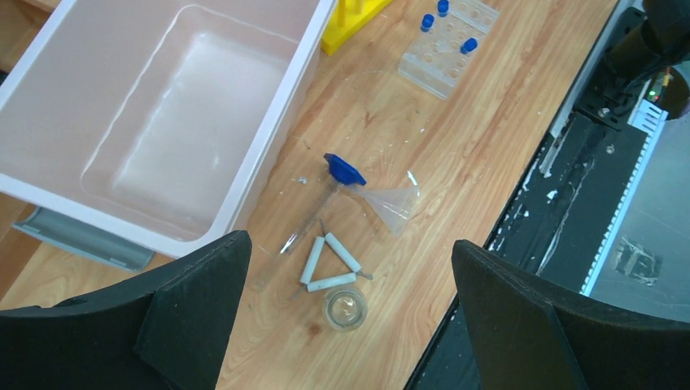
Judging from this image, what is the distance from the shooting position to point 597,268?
420mm

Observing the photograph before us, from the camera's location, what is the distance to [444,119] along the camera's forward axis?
1.497 ft

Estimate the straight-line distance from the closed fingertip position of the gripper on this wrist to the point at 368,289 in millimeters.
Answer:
266

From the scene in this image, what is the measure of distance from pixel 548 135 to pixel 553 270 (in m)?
0.178

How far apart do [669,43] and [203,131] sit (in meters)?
0.544

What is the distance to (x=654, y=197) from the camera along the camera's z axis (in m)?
0.448

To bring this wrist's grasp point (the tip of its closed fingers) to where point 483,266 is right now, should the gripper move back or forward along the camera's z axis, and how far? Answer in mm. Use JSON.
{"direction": "back", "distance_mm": 36}

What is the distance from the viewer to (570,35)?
1.644 feet

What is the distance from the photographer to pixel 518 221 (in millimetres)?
431

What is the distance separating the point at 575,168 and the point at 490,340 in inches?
17.04

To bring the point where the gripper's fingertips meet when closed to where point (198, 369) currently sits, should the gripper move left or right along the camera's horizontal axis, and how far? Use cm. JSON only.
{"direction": "left", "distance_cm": 4.4}

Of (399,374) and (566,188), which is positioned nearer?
(399,374)

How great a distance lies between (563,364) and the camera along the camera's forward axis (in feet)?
0.230

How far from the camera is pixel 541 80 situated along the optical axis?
1.576 ft

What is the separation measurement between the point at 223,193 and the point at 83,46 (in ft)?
0.621

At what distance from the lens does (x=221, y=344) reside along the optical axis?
120 mm

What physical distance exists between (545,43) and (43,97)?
1.941 feet

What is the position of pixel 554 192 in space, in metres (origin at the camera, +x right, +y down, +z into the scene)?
(0.258, -0.008, 0.442)

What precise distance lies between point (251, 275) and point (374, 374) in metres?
0.174

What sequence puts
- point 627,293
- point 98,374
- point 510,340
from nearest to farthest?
point 98,374 < point 510,340 < point 627,293

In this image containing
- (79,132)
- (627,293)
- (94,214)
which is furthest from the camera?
(627,293)

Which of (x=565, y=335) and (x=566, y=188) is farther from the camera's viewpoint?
(x=566, y=188)

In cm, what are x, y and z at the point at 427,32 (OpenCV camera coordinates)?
(10.6, -23.0, 48.4)

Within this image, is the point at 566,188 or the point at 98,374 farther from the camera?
the point at 566,188

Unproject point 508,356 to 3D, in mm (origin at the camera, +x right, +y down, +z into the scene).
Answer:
(43, 43, 95)

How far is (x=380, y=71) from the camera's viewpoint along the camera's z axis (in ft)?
1.531

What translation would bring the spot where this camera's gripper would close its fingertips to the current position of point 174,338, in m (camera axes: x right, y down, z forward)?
(-0.044, 0.017, -0.061)
